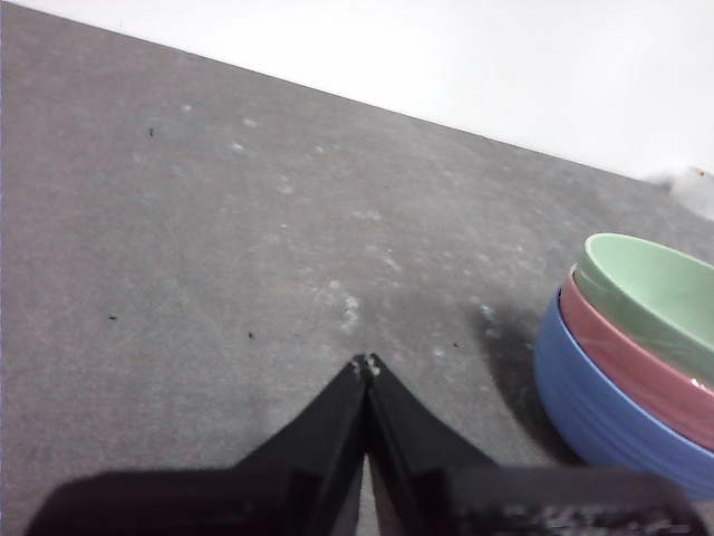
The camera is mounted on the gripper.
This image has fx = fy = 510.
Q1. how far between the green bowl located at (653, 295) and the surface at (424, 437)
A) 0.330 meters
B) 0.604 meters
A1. A) 0.330 meters

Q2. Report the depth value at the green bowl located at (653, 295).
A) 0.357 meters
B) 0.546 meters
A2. A) 0.357 meters

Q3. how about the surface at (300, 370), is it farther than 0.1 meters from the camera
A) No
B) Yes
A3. B) Yes

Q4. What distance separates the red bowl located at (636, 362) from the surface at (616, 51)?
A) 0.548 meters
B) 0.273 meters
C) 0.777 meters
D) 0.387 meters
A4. C) 0.777 meters

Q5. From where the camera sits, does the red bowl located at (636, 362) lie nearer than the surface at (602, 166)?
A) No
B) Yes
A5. B) Yes

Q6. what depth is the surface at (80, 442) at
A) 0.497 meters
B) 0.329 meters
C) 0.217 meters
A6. C) 0.217 meters

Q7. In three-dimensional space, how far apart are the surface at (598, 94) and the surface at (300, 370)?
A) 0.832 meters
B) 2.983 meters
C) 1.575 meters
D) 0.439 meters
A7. A) 0.832 meters

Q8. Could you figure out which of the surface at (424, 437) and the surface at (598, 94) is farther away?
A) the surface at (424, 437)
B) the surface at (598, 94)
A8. B) the surface at (598, 94)

